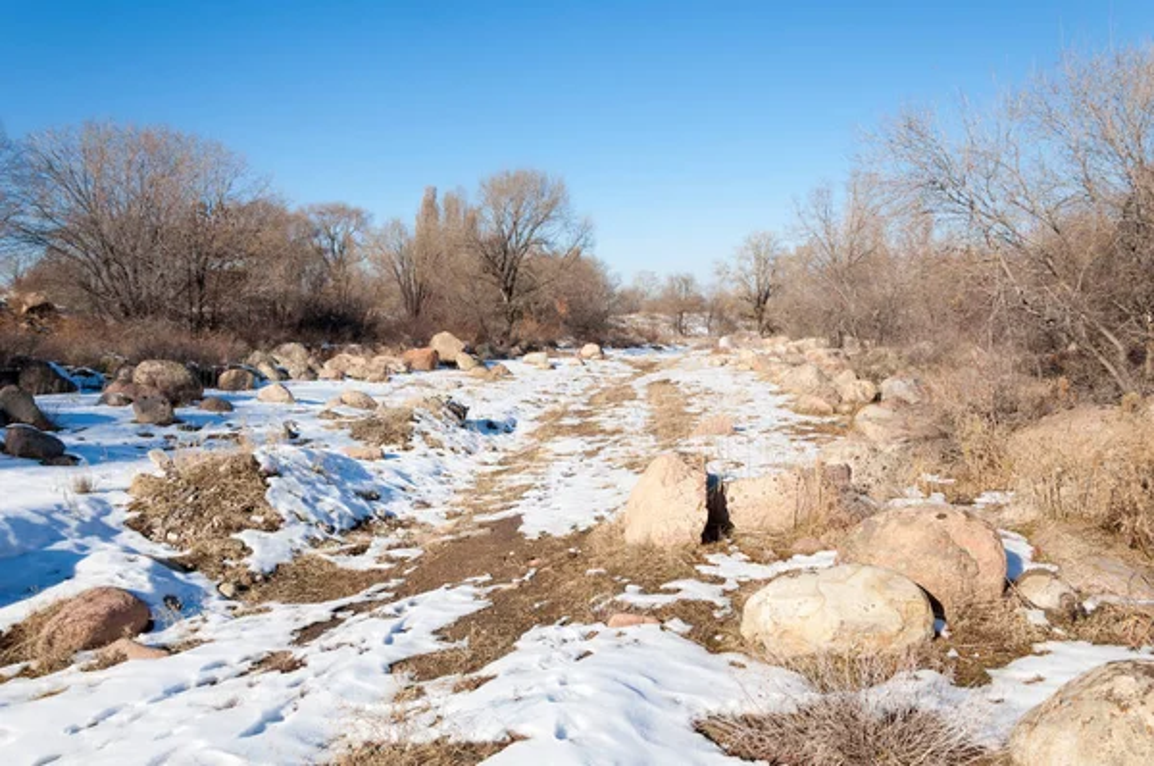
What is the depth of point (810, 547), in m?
5.543
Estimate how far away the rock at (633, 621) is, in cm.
444.9
